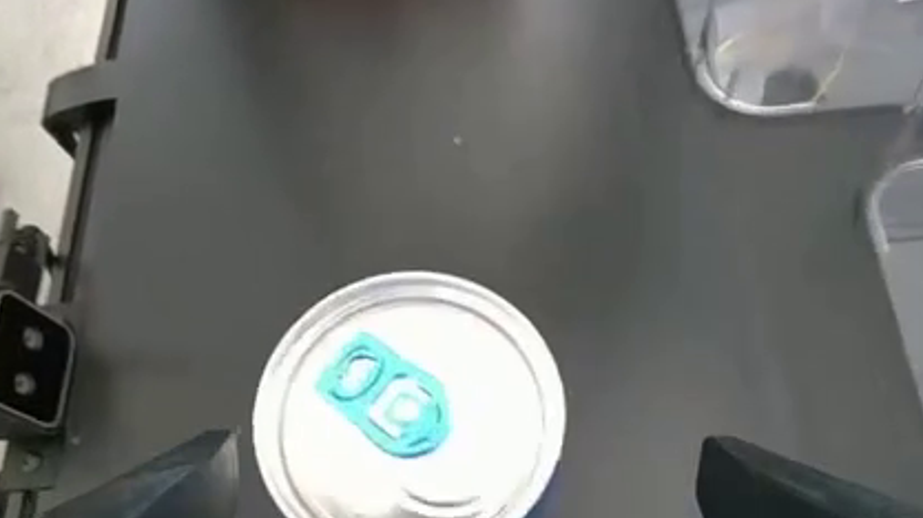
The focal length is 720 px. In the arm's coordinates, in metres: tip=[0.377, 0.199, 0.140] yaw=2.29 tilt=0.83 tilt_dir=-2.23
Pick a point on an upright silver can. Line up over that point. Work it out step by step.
Upright silver can: at (406, 432)
Going straight down, the gripper lands at: (480, 470)
Gap right in the image ≈ -0.013 m
Gap up in the image ≈ 0.007 m
Image right, in the arm's axes = (cos(yaw), sin(yaw)) = (cos(2.29), sin(2.29)) = (-0.659, 0.752)
Image up, in the arm's axes = (-sin(yaw), cos(yaw)) = (-0.752, -0.659)
Move = gap right × image right + gap up × image up = -0.013 × (-0.659, 0.752) + 0.007 × (-0.752, -0.659) = (0.003, -0.014) m
Target = tip + move = (0.377, 0.199) + (0.003, -0.014) = (0.380, 0.185) m
Distance to move = √(0.003² + (-0.014)²) = 0.014 m
Already lined up (within 0.02 m)? 0.014 < 0.02, so yes
